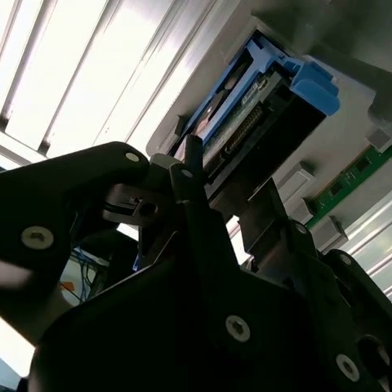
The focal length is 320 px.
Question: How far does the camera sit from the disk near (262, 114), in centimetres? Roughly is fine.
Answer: 12

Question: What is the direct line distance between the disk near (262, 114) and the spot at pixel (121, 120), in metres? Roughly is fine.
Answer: 0.19

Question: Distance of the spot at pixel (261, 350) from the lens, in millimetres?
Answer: 67

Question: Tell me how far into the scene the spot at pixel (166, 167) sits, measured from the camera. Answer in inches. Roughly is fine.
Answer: 5

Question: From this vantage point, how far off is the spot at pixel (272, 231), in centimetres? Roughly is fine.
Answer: 12

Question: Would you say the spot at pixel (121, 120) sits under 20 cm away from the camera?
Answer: nope

